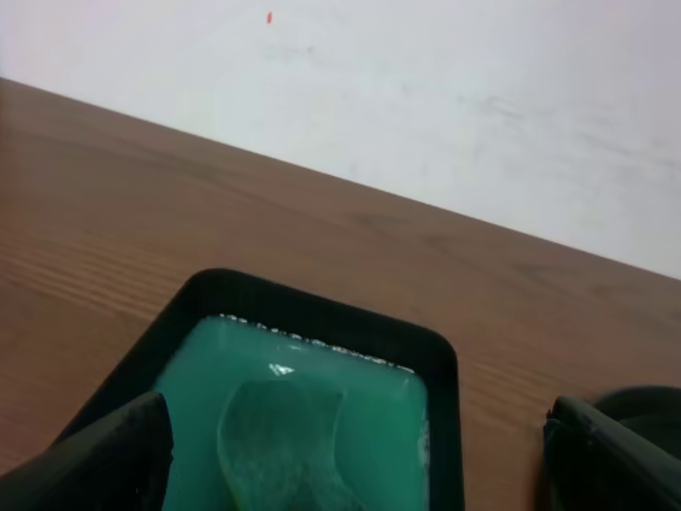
nearer of pixel (361,205) and pixel (206,405)	pixel (206,405)
3D dist pixel (206,405) to pixel (33,314) (cm)	13.2
sensor-to-pixel (667,129) distance (cm)	51.4
